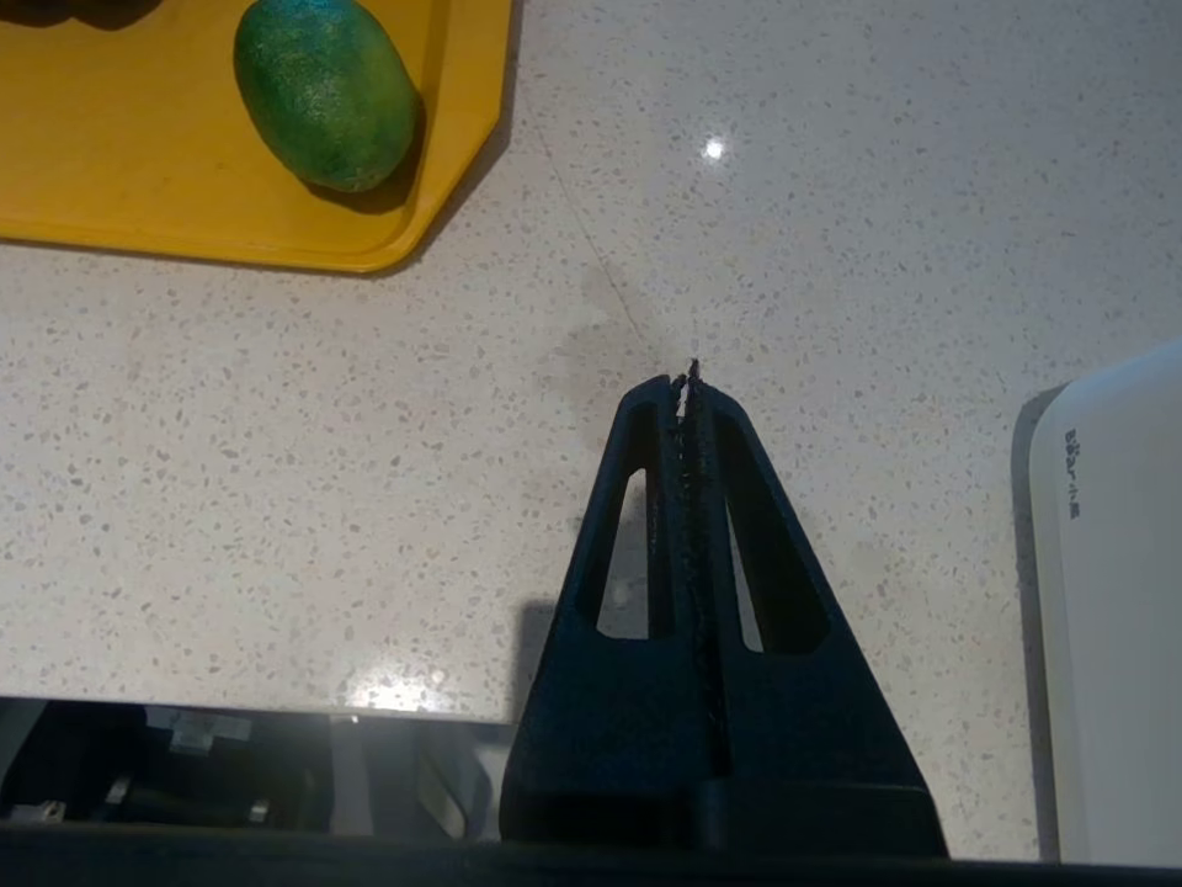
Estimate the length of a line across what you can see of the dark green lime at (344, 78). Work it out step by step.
Physical span ~ 5.9 cm
Opposite edges: (254, 124), (397, 52)
Span in pixels = sqrt((397 - 254)**2 + (124 - 52)**2) = 160 px
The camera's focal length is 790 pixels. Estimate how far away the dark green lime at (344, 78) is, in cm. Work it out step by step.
Depth = focal length * physical span / span in pixels = 790 * 5.9 / 160 = 29.1 cm
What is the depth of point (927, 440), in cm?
33.5
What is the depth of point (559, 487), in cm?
31.0
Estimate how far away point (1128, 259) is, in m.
0.370
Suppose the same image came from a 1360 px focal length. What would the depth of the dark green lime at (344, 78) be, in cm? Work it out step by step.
Depth = focal length * physical span / span in pixels = 1360 * 5.9 / 160 = 50.2 cm
